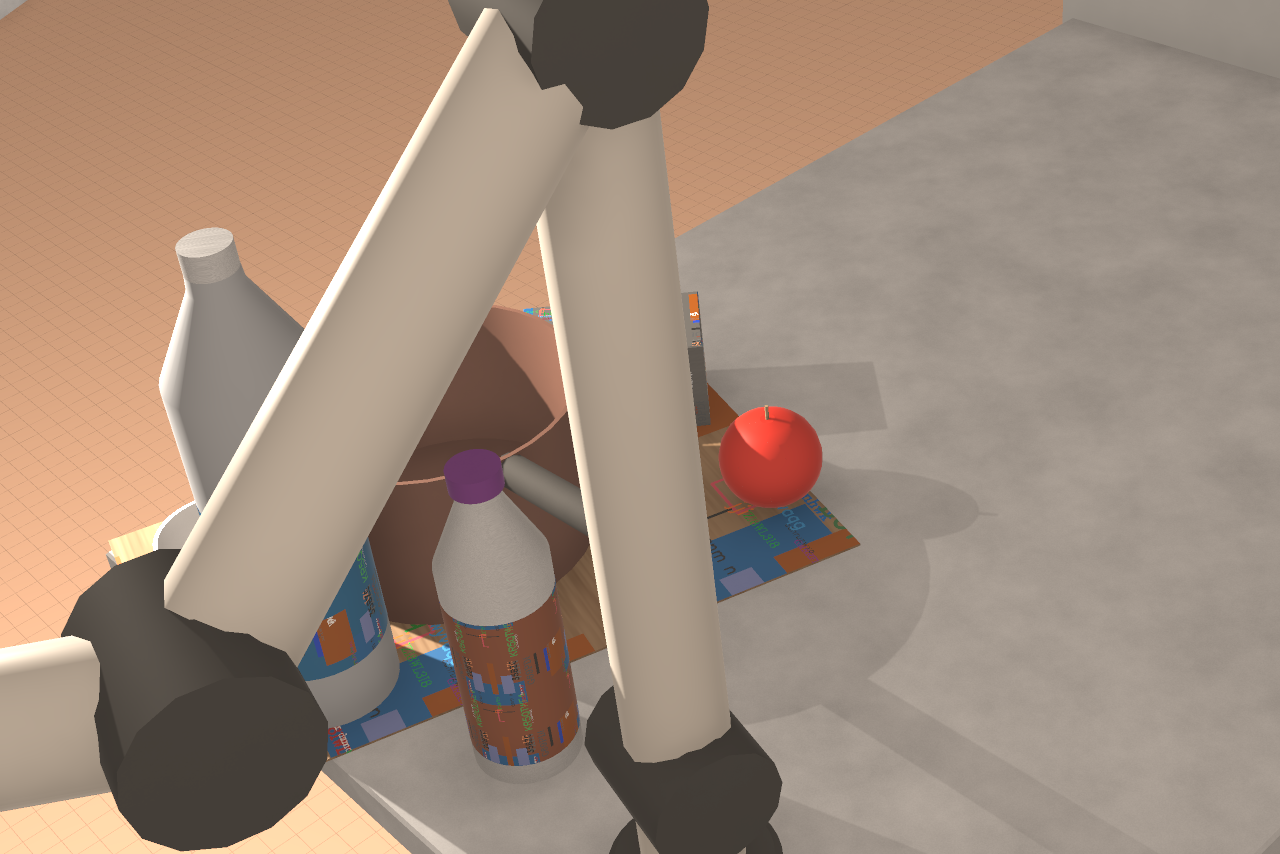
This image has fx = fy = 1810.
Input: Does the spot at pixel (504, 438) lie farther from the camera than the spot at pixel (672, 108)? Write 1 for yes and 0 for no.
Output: 0
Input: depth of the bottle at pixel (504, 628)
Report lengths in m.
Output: Approximately 0.96 m.
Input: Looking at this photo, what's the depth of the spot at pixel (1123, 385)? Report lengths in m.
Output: I'd say 1.28 m.
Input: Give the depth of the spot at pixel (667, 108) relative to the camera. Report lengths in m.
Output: 3.43 m from the camera.
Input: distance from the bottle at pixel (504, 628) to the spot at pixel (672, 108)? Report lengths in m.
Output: About 2.57 m.
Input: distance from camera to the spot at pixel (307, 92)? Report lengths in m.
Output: Somewhere near 3.66 m.
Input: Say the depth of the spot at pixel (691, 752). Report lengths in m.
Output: It's 0.85 m away.
